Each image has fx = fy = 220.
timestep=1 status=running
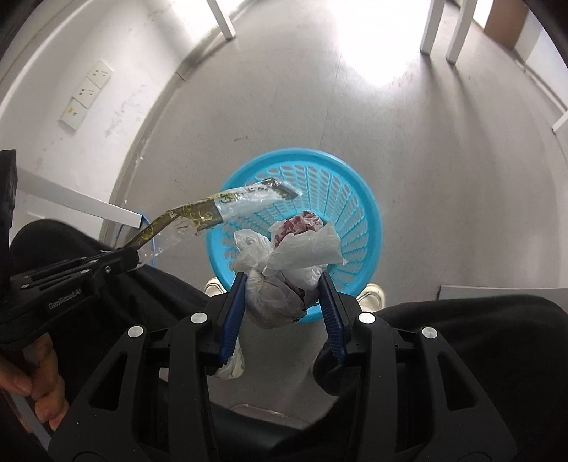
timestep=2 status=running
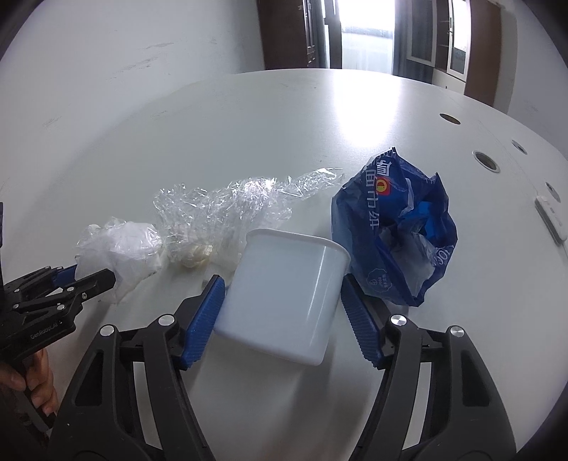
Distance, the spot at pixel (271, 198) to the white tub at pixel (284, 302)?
A straight line from the spot at pixel (271, 198) to the white tub at pixel (284, 302) would be 76 mm long.
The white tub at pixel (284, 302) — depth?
The camera's distance to the white tub at pixel (284, 302) comes out to 98 mm.
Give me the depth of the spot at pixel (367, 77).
In camera coordinates, the spot at pixel (367, 77) has a depth of 613 mm.
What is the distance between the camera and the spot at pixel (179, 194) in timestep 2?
The distance from the camera to the spot at pixel (179, 194) in timestep 2 is 150 mm.
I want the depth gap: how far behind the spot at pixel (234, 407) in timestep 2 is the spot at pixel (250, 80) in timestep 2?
The distance from the camera to the spot at pixel (250, 80) in timestep 2 minus the distance to the spot at pixel (234, 407) in timestep 2 comes out to 566 mm.
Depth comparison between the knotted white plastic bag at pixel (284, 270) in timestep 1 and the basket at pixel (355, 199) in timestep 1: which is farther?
Between the knotted white plastic bag at pixel (284, 270) in timestep 1 and the basket at pixel (355, 199) in timestep 1, the more distant from the lens is the basket.
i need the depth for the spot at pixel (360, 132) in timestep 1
The range from the camera to the spot at pixel (360, 132) in timestep 1 is 587 mm.
